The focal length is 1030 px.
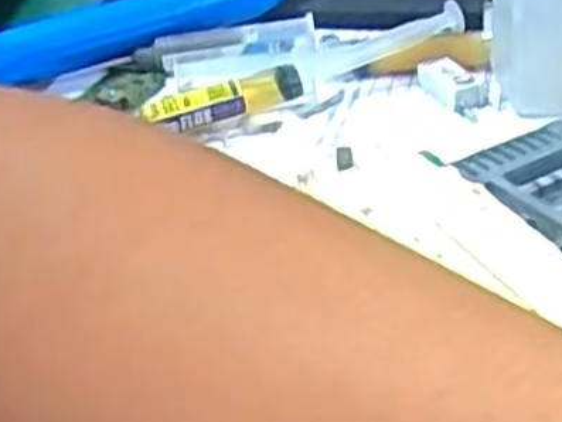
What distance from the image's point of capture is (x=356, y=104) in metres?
0.468

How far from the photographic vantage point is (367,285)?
6.78 inches

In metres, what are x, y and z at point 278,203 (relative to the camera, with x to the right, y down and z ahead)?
(0.000, -0.001, 0.188)

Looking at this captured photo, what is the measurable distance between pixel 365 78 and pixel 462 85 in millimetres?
48

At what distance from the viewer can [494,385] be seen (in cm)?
15.5

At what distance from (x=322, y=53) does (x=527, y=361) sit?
344mm

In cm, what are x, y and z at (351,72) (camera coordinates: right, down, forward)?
(3.3, -6.4, 47.6)

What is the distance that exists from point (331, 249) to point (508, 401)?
0.042m

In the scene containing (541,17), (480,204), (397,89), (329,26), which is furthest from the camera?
(329,26)

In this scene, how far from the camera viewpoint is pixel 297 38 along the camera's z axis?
50.9 cm

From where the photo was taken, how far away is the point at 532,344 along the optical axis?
16.4cm

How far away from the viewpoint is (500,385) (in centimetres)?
15.5

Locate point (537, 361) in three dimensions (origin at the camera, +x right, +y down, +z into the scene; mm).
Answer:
(40, 23, 160)

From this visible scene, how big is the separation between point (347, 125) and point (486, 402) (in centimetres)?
30.5

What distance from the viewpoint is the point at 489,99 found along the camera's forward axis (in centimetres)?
45.5

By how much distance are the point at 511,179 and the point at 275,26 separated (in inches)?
7.06

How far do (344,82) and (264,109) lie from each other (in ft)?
0.140

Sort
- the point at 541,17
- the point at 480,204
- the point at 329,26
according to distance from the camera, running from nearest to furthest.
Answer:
1. the point at 480,204
2. the point at 541,17
3. the point at 329,26

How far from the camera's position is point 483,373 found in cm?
15.7

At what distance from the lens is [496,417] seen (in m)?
0.150

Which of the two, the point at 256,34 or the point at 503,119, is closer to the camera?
the point at 503,119

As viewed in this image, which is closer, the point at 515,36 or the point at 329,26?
the point at 515,36

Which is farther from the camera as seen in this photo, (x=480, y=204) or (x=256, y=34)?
(x=256, y=34)
